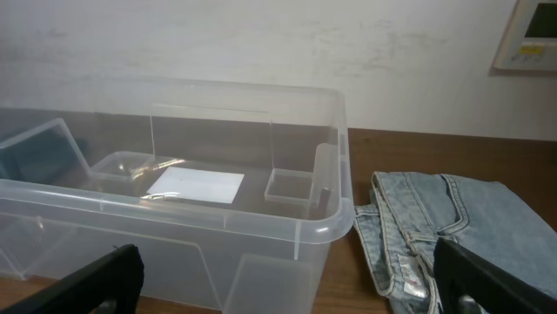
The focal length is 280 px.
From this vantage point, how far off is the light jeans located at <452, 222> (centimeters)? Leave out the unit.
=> 31.5
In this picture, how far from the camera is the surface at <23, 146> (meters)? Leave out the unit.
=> 0.332
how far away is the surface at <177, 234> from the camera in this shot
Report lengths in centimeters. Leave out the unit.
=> 19.2
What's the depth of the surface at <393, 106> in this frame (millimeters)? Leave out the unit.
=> 588
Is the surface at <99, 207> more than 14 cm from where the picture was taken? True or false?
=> true
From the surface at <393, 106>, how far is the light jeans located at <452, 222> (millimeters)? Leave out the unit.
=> 328
